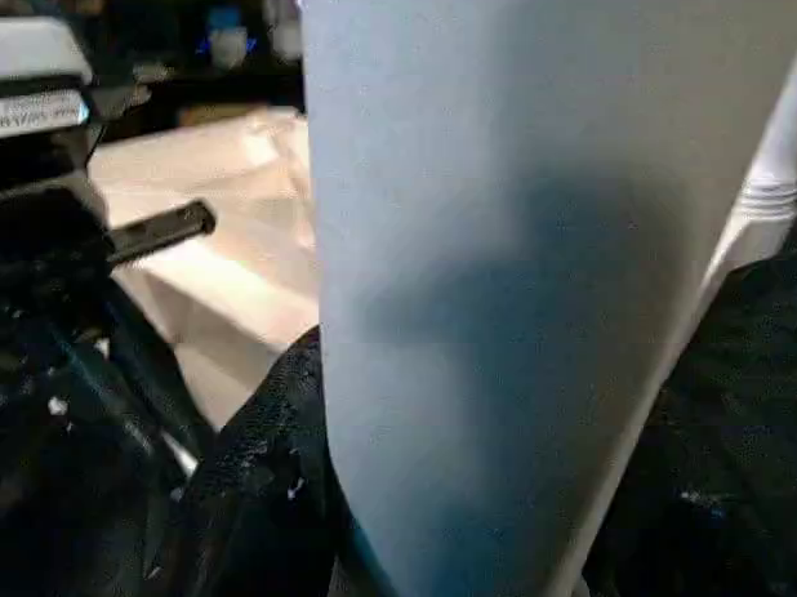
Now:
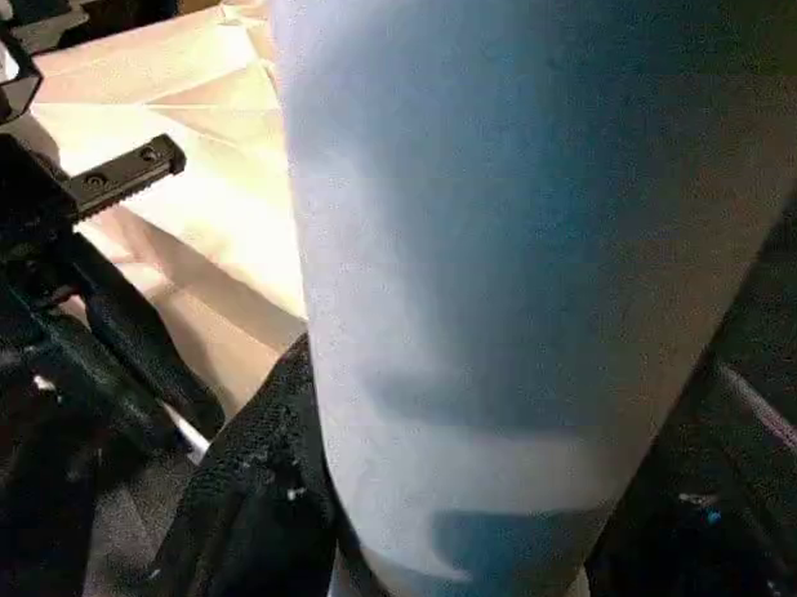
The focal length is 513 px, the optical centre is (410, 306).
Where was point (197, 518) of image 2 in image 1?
on the gripper
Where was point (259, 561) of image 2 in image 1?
on the gripper
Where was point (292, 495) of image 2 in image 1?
on the gripper
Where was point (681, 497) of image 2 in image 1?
on the gripper
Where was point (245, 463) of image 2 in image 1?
on the gripper
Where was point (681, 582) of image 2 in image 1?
on the gripper
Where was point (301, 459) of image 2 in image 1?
on the gripper
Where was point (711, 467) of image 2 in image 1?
on the gripper
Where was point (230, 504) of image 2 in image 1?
on the gripper
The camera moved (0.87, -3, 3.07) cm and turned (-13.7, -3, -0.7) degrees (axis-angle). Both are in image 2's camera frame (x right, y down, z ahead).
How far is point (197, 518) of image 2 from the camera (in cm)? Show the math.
In image 1: it moves with the camera, so can't triangulate
Estimated depth ≈ 6.0 cm
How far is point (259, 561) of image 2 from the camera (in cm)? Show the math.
In image 1: it moves with the camera, so can't triangulate
Estimated depth ≈ 6.0 cm
